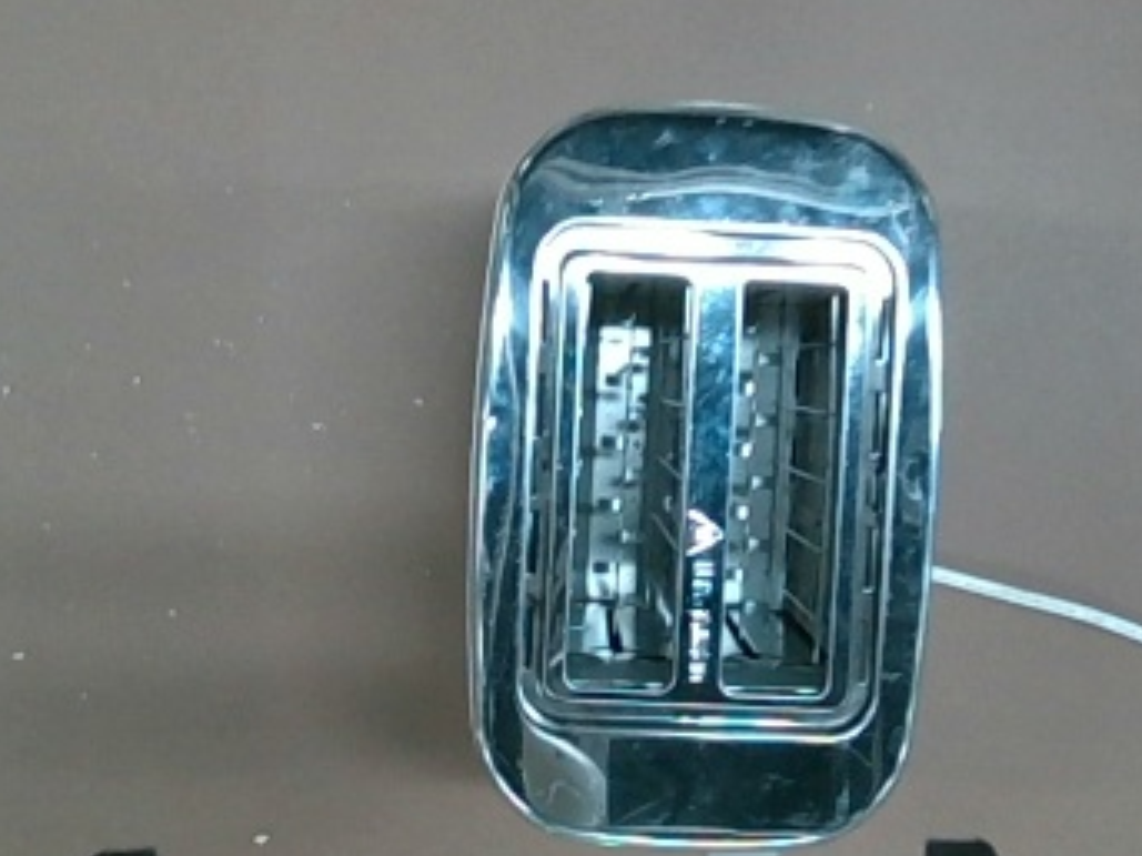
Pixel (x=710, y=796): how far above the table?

About 17.1 cm.

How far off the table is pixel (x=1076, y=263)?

About 0.0 cm.

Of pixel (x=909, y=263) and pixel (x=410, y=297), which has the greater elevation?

Pixel (x=909, y=263).

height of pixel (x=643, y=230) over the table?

About 18.1 cm.

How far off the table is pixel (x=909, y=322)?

About 17.7 cm.

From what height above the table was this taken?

About 60.5 cm.

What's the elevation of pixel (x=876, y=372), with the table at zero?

About 17.2 cm.

